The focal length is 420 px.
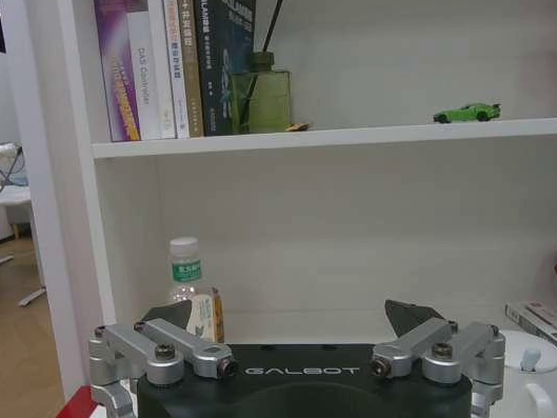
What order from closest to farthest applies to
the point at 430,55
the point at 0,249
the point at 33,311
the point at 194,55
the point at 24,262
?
the point at 194,55
the point at 430,55
the point at 33,311
the point at 24,262
the point at 0,249

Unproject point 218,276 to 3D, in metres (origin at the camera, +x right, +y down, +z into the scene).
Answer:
(-0.117, 0.131, 0.804)

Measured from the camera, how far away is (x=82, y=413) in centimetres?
76.5

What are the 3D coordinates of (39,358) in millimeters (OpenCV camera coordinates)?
(-1253, 784, 2122)

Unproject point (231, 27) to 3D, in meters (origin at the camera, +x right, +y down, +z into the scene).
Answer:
(-0.070, -0.268, 0.613)

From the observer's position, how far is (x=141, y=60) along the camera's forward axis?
55.8 centimetres

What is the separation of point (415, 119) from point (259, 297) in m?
0.436

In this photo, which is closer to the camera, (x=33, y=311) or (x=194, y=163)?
(x=194, y=163)

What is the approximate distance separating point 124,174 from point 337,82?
38.9cm

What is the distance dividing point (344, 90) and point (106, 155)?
415 millimetres

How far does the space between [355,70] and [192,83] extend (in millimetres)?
307

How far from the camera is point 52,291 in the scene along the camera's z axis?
824 millimetres

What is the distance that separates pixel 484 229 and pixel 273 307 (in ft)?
1.377

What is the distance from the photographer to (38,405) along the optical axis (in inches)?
68.49

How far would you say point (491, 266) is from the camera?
775 mm

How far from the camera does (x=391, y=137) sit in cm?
50.9

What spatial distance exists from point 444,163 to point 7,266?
4.142 metres

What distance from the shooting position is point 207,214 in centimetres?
78.3

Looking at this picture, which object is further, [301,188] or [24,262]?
[24,262]

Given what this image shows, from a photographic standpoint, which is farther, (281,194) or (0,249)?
(0,249)

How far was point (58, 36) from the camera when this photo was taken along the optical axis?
0.738 meters

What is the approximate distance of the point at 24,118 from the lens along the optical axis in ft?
2.496

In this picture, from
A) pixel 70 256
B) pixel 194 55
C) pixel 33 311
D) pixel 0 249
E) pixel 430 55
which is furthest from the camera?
pixel 0 249
